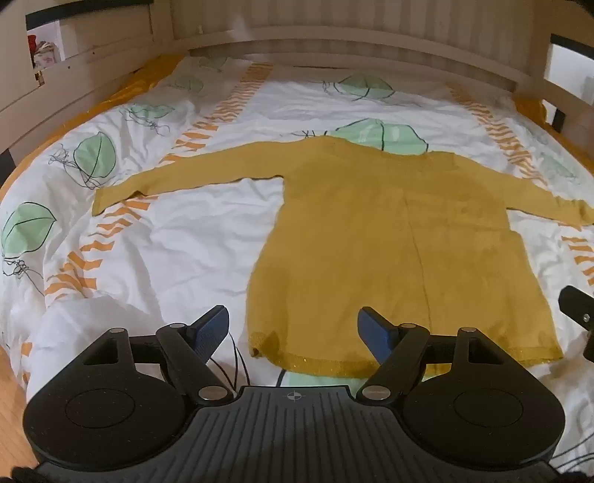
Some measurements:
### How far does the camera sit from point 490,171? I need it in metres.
0.449 m.

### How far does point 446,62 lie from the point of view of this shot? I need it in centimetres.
90.5 cm.

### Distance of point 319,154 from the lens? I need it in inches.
19.7 in.

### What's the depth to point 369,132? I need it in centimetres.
55.3 cm.

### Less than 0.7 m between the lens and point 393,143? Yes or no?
Yes.

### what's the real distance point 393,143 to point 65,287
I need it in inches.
24.3 in.

